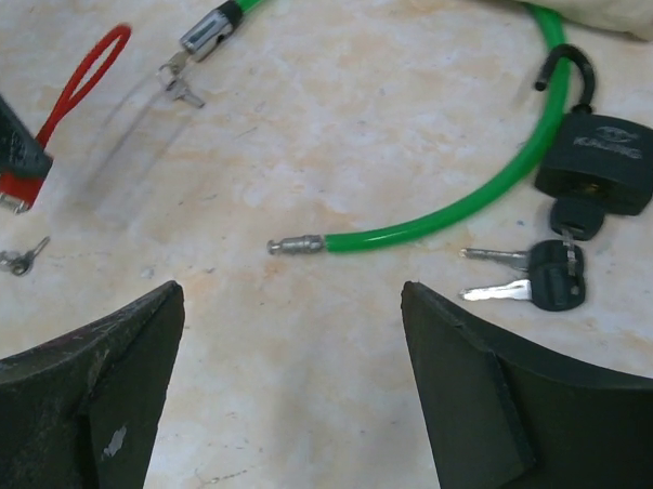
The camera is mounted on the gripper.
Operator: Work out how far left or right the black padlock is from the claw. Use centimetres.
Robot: Should be 16.0 cm right.
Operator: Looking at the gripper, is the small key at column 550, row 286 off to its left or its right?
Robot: The answer is right.
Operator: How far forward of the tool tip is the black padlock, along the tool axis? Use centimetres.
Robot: Roughly 9.1 cm.
